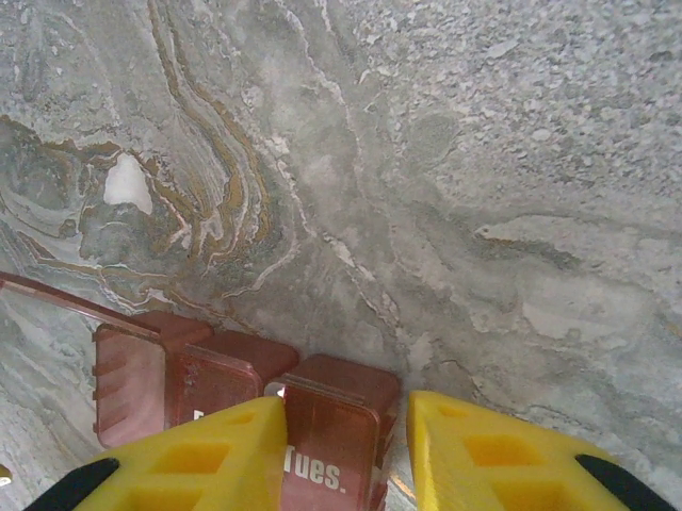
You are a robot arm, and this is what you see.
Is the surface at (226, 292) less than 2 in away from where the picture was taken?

No.

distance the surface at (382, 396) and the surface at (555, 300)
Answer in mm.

Best guess: 44 mm.

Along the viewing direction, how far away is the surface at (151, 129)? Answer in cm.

I'd estimate 12.7 cm.

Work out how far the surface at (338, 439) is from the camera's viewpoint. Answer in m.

It's 0.091 m away.

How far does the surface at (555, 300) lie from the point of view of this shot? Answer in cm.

9.1 cm from the camera.

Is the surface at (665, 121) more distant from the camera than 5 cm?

Yes.

